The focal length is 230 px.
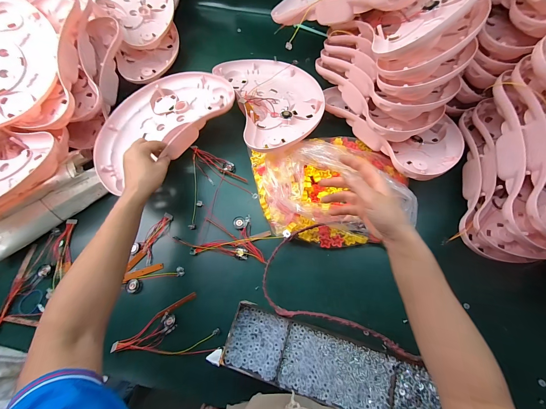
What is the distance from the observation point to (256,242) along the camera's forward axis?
1.680 feet

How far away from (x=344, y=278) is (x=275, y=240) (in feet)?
0.537

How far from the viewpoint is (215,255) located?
1.642ft

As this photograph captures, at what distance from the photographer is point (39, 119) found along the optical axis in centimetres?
51.4

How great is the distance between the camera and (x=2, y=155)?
1.715 feet

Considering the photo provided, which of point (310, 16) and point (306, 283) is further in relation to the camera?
point (310, 16)

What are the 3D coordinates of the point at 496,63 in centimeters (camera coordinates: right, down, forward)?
(42.2, -26.7, 44.4)

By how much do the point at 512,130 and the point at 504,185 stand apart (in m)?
0.101

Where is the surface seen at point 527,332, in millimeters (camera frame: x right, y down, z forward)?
(480, 241, 443)

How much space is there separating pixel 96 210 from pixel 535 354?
0.932 meters

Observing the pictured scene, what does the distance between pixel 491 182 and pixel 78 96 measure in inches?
36.20

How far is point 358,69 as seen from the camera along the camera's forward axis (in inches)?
20.74

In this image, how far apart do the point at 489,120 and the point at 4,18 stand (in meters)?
1.110

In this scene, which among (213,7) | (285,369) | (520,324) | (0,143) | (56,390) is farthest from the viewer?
(213,7)

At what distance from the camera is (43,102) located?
20.25 inches

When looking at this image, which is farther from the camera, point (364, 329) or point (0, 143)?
point (0, 143)

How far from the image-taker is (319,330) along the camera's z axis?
1.371 feet

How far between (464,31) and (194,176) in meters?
0.598

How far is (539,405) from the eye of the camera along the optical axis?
409mm

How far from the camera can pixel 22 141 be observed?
0.491m

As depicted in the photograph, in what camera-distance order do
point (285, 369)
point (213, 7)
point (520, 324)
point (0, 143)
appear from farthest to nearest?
point (213, 7), point (0, 143), point (520, 324), point (285, 369)

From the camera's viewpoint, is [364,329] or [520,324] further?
[520,324]

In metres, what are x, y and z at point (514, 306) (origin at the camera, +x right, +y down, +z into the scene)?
(0.469, 0.199, 0.456)
